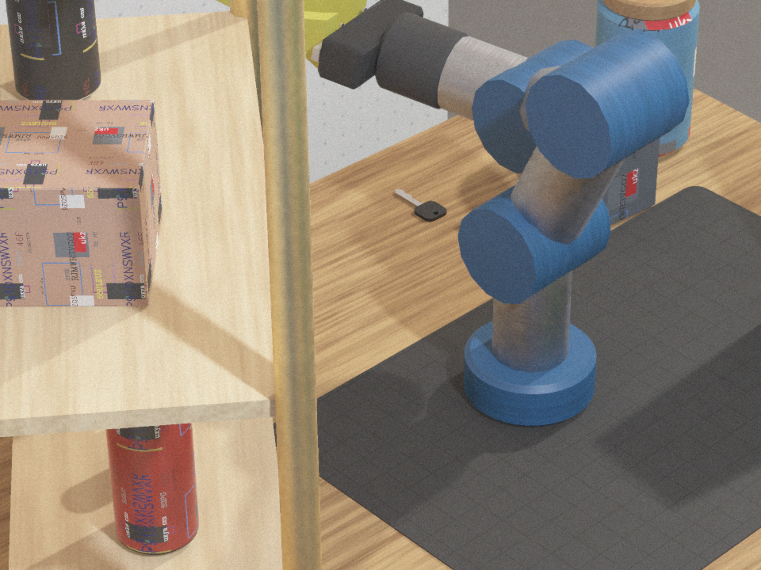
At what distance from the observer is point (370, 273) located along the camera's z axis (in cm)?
175.1

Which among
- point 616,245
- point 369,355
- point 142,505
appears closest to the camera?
point 142,505

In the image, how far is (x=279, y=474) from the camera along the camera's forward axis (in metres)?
1.231

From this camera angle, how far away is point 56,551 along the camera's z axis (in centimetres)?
148.6

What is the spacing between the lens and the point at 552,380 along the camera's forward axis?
1.584 m

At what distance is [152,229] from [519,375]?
37.9 centimetres

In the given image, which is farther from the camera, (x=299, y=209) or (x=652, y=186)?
(x=652, y=186)

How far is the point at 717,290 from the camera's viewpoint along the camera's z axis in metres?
1.727

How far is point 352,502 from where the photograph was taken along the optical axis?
1539 mm

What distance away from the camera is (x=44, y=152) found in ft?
4.127

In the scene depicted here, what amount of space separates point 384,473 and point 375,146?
0.712 m

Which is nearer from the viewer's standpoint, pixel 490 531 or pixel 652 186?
pixel 490 531

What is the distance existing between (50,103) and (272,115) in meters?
0.242

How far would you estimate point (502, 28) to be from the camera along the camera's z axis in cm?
388.2

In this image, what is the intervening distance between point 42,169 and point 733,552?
0.529 m

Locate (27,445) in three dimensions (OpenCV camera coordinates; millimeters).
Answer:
(-236, 107, 1572)

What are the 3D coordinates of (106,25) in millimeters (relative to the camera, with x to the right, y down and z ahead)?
(-178, -168, 1527)

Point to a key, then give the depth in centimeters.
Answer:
(424, 208), 181.6 centimeters
